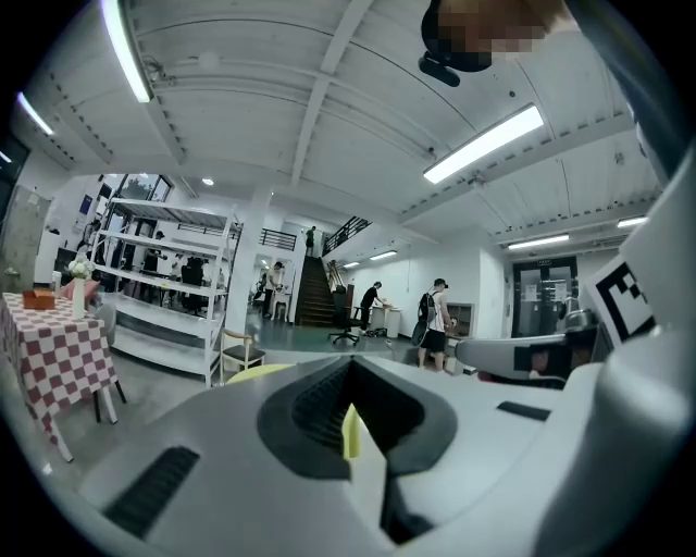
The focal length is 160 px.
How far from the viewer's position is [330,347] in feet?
8.343

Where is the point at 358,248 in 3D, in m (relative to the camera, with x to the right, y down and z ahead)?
(0.288, -0.800, 4.660)

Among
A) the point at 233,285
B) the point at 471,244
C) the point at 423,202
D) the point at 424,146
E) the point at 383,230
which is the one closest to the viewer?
the point at 424,146

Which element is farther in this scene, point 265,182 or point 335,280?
point 335,280

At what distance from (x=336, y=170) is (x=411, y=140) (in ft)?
3.406

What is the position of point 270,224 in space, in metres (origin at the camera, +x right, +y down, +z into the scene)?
(-3.152, -2.086, 6.074)

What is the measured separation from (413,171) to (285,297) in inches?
154.24

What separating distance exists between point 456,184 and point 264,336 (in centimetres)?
369.3

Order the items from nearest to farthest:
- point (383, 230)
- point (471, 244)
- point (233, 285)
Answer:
point (233, 285), point (471, 244), point (383, 230)

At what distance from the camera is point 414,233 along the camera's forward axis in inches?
119.31

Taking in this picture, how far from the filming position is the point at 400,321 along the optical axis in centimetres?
403.3

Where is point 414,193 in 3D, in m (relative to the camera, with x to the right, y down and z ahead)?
(1.003, -1.257, 2.213)

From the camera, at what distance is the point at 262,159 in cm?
180.7

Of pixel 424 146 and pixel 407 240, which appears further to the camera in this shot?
pixel 407 240

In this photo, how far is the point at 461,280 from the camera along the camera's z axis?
2777 mm

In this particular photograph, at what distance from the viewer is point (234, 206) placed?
144.5 cm

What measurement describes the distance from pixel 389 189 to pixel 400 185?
19.5 cm

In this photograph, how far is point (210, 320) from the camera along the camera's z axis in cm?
131.0

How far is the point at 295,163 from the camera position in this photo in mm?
1728

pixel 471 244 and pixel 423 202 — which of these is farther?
pixel 471 244

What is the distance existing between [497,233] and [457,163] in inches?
105.60

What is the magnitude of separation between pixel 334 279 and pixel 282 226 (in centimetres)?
332.2

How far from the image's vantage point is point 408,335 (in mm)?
3704
